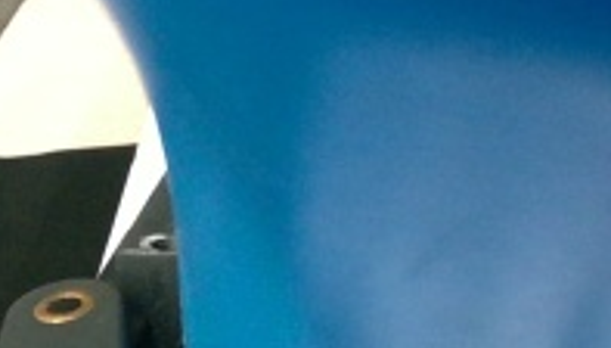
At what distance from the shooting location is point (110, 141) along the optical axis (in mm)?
1160

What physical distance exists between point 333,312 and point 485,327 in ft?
0.042

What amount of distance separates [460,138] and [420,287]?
1.5 cm

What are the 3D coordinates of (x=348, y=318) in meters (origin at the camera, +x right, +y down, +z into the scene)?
(0.004, 0.012, 0.058)

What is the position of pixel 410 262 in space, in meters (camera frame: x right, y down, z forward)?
(0.008, 0.007, 0.053)

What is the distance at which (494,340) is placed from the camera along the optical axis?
0.058 metres

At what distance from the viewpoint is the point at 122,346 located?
7.3 cm

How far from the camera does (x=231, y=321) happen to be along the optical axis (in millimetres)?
65

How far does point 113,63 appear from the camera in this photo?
1.287 m

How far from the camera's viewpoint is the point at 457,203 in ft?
0.158

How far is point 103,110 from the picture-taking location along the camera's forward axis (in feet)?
3.975

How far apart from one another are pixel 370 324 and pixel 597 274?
0.062 ft

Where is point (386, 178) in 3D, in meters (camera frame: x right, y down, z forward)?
(0.006, 0.000, 0.047)

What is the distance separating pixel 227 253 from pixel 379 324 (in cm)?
1.5

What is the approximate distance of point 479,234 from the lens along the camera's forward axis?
5.0 cm

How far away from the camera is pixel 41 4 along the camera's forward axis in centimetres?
142.3
